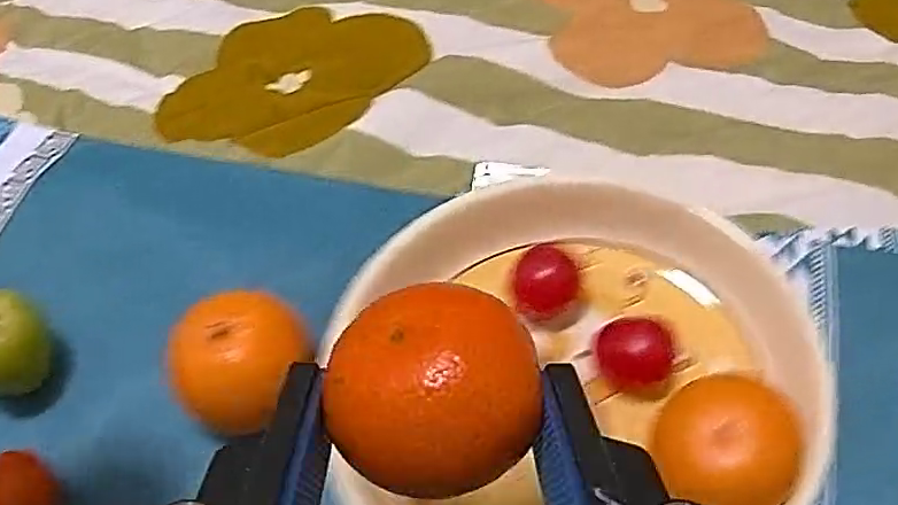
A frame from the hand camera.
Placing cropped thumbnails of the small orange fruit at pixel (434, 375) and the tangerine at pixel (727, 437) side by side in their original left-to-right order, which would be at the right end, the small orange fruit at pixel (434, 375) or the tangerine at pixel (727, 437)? The tangerine
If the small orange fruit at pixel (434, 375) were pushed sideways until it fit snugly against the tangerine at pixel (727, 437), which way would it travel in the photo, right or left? Right
